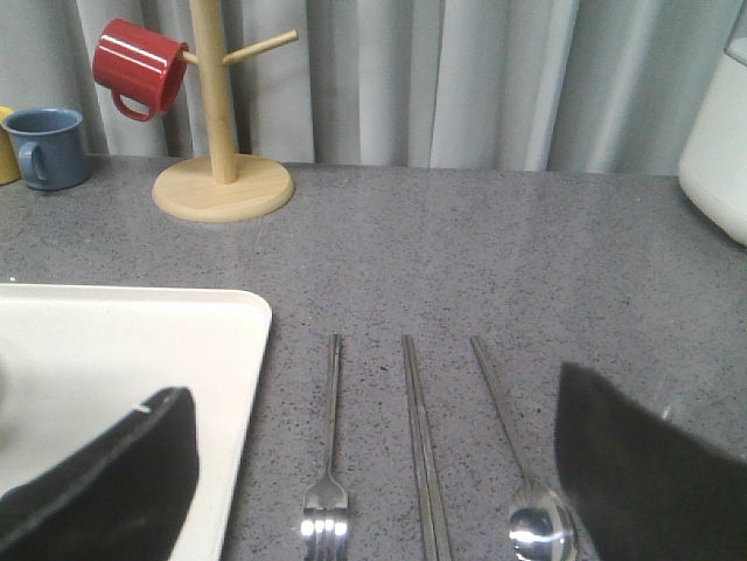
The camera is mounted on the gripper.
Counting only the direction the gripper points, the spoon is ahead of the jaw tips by 14.9 cm.
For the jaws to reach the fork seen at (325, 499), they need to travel 3.0 cm to the left, 16.9 cm down and 16.4 cm forward.
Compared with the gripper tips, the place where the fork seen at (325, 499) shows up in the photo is lower.
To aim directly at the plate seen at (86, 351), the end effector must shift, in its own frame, down.
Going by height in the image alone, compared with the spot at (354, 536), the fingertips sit higher.
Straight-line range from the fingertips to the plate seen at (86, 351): 36.9 cm.
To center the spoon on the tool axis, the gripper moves 9.1 cm to the right and 17.8 cm down.
